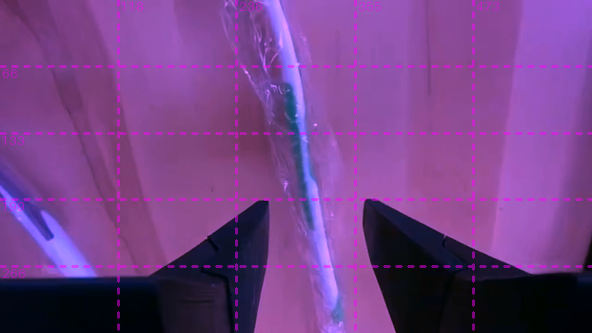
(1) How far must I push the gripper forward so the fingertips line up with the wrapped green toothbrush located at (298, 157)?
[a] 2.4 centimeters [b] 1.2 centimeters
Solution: [a]
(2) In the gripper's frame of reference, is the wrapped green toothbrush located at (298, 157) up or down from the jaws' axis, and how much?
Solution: 1.3 centimeters up
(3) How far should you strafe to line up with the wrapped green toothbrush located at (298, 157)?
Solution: 0.9 centimeters left
